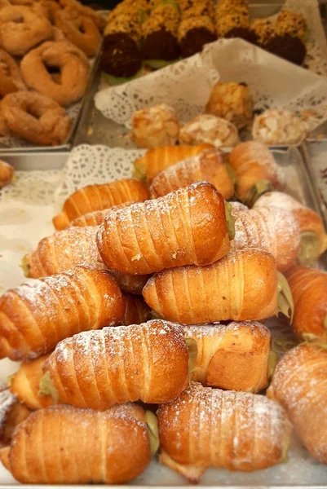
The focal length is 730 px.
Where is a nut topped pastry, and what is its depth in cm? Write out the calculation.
Position in the image: (209, 132)
Endpoints: (179, 130), (237, 134)
Size in the image = √((237 - 179)² + (134 - 130)²) = 58 px
True size ≈ 6.9 cm
Distance = focal length × true size / size in the image = 730 × 6.9 / 58 = 86.8 cm
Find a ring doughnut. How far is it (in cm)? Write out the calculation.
Position in the image: (60, 68)
Endpoints: (24, 56), (86, 84)
Size in the image = √((86 - 24)² + (84 - 56)²) = 68 px
True size ≈ 9.4 cm
Distance = focal length × true size / size in the image = 730 × 9.4 / 68 = 100.9 cm
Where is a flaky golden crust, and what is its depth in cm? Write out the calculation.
Position in the image: (121, 365)
Endpoints: (51, 375), (187, 355)
Size in the image = √((187 - 51)² + (375 - 355)²) = 137 px
True size ≈ 10.6 cm
Distance = focal length × true size / size in the image = 730 × 10.6 / 137 = 56.5 cm
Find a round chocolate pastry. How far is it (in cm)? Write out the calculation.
Position in the image: (120, 55)
Endpoints: (112, 34), (129, 77)
Size in the image = √((129 - 112)² + (77 - 34)²) = 46 px
True size ≈ 6.4 cm
Distance = focal length × true size / size in the image = 730 × 6.4 / 46 = 101.6 cm
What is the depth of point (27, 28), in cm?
100.1
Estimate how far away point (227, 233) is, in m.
0.61
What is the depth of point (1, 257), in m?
0.75
